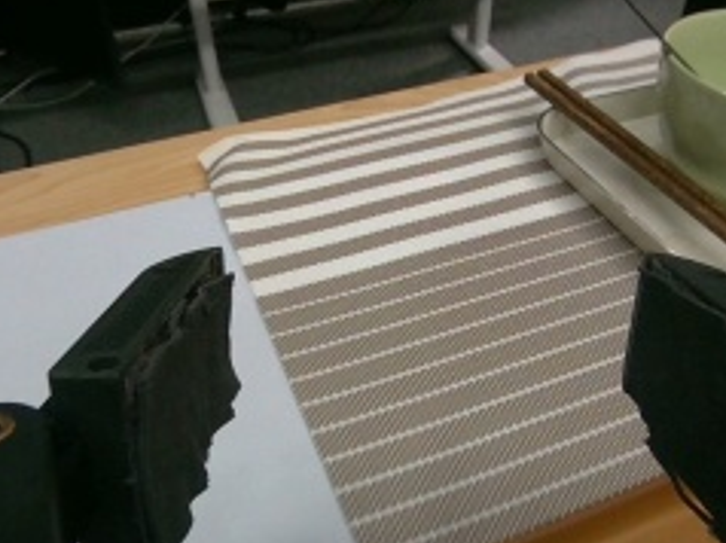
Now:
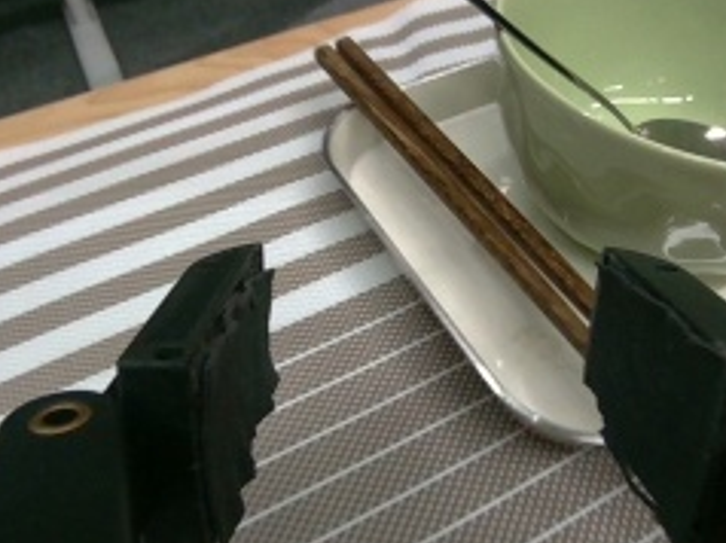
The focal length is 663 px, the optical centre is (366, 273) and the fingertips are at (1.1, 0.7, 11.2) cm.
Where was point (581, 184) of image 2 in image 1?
[721, 145]
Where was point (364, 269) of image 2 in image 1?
[561, 202]
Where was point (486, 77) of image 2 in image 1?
[637, 99]
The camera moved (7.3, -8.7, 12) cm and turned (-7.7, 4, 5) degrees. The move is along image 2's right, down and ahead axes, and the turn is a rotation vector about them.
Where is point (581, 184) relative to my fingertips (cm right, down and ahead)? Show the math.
Same point in image 1: (721, 145)
Lens distortion: small
With the camera's turn undone = (721, 145) rotated by (7.7, -4, -5) degrees = (659, 27)
Shift in y = 27 − 184 = -157 px
Pixels from centre = 27 − 273 = -246 px
Depth = (focal length × move down − pixels from centre × move ahead) / shift = (663 × (-8.7) − (-246) × 12) / (-157) = (-5768.1 − (-2952)) / (-157) = -2816.1 / (-157) = 17.9 cm
Right of the camera = (x − centre x) × depth / focal length = (581 − 366) × 17.9 / 663 = 5.8 cm
Down from the camera = (y − centre y) × depth / focal length = (184 − 273) × 17.9 / 663 = -2.4 cm
Offset = (right, down, depth) − fingertips = (5.8, -2.4, 17.9) − (1.1, 0.7, 11.2) = (4.7, -3.1, 6.7) cm
If I closed now, would that point be between the fingertips? no
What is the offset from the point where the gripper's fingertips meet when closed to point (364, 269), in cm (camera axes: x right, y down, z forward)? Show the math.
Same point in image 1: (561, 202)
Lens distortion: small
With the camera's turn undone = (561, 202) rotated by (7.7, -4, -5) degrees = (505, 97)
Shift in y = 97 − 269 = -172 px
Pixels from centre = 97 − 273 = -176 px
Depth = (focal length × move down − pixels from centre × move ahead) / shift = (663 × (-8.7) − (-176) × 12) / (-172) = (-5768.1 − (-2112)) / (-172) = -3656.1 / (-172) = 21.3 cm
Right of the camera = (x − centre x) × depth / focal length = (364 − 366) × 21.3 / 663 = -0.1 cm
Down from the camera = (y − centre y) × depth / focal length = (269 − 273) × 21.3 / 663 = -0.1 cm
Offset = (right, down, depth) − fingertips = (-0.1, -0.1, 21.3) − (1.1, 0.7, 11.2) = (-1.2, -0.8, 10.1) cm
If I closed now, would that point be between the fingertips? no
